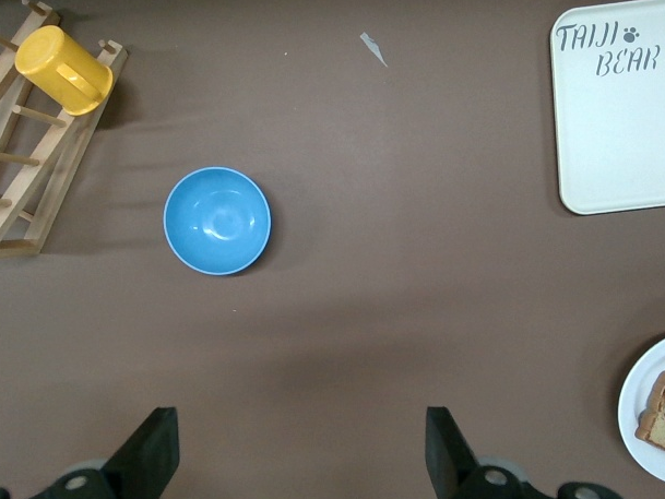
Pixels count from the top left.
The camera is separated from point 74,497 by 3.8 inches.
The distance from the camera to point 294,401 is 23.4 inches.
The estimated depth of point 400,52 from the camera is 22.0 inches.
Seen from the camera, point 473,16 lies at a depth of 21.8 inches.
